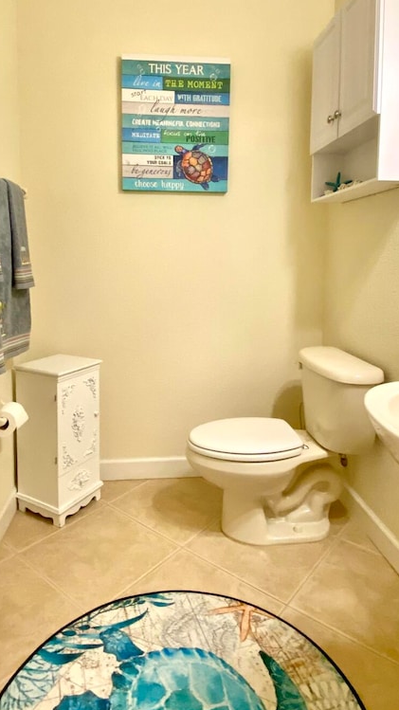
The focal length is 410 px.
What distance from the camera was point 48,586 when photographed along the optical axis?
144 centimetres

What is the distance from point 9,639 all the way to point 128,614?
33 centimetres

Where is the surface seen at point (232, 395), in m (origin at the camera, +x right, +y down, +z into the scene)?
(0.16, 0.17, 2.04)

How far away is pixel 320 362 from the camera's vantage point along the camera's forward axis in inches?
63.4

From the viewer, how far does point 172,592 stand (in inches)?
56.3

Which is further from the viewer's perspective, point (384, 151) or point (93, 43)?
point (93, 43)

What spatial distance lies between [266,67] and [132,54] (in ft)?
1.99

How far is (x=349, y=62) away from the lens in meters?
1.31

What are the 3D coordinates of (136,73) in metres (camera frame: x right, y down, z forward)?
(-0.27, -1.23, 1.60)

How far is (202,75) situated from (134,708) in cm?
213

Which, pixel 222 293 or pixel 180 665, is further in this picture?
pixel 222 293

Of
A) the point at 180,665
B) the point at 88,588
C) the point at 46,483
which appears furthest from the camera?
the point at 46,483

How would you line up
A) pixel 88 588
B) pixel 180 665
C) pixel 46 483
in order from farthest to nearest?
pixel 46 483
pixel 88 588
pixel 180 665

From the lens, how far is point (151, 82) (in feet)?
5.31

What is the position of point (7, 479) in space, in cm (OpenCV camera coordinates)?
(-78, 48, 170)

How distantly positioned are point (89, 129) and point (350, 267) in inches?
50.3

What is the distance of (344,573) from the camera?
1.55m

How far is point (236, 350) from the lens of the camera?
2.00m

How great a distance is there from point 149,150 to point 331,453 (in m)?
1.48

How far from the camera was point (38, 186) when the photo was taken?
169 centimetres

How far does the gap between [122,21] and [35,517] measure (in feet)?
7.05

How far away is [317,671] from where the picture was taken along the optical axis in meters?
1.21
